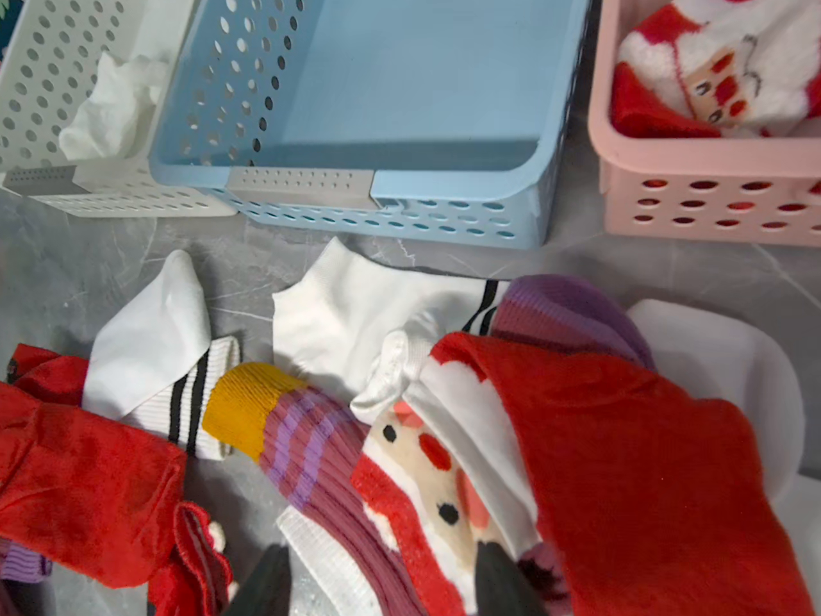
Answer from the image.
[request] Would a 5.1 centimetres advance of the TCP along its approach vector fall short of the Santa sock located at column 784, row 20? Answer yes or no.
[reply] yes
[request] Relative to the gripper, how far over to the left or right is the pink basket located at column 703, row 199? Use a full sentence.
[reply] The sideways correction needed to align the end effector with the pink basket located at column 703, row 199 is 12.1 centimetres right.
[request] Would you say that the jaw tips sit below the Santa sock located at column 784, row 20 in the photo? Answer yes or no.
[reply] Yes.
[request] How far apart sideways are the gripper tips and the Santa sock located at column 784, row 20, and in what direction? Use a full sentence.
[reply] The side offset from the fingertips to the Santa sock located at column 784, row 20 works out to 14.0 centimetres right.
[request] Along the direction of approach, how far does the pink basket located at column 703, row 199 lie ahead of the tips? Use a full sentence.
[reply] Only counting the approach direction, the pink basket located at column 703, row 199 is forward of the fingertip plane by 9.9 centimetres.
